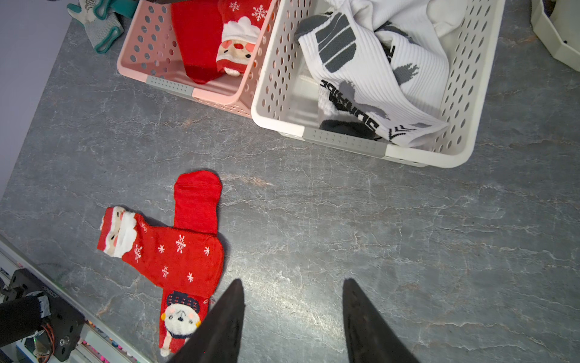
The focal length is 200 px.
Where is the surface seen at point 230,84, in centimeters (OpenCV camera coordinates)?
(-9.9, -14.0, 33.4)

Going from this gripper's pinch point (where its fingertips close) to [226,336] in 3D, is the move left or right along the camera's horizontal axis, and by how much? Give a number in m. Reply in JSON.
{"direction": "left", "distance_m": 0.024}

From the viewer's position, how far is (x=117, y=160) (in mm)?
380

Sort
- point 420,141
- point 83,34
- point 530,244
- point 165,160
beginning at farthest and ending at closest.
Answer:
point 83,34 > point 165,160 > point 530,244 > point 420,141

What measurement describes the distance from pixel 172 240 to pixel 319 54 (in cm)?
32.3

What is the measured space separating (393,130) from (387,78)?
0.073 m

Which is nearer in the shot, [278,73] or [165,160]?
[278,73]

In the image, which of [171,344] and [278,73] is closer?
[278,73]

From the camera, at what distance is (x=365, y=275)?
253 mm

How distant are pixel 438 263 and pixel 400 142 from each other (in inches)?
6.05

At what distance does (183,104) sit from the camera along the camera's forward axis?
0.358 metres

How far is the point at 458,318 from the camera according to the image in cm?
22.6

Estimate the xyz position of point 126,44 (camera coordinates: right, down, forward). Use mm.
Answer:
(-232, -172, 284)

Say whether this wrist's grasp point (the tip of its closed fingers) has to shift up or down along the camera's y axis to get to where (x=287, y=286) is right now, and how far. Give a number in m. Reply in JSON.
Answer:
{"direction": "down", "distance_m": 0.087}

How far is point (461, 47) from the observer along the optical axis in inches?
9.06

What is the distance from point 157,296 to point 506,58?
570mm

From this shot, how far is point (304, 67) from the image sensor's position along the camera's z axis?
0.300 meters

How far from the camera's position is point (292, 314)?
268 mm

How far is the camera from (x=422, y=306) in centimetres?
23.5

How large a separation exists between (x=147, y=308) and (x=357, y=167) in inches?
15.01

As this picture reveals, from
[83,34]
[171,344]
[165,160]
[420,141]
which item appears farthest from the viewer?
[83,34]

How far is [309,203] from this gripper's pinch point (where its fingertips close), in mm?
188

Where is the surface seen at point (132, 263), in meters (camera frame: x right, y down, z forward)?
(-0.260, 0.132, 0.332)

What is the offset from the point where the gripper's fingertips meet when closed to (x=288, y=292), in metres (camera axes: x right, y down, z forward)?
(-0.004, 0.094, 0.177)

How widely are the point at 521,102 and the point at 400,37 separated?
0.162 m

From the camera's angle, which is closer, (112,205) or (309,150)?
(309,150)

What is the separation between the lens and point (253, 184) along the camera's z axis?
0.305 metres
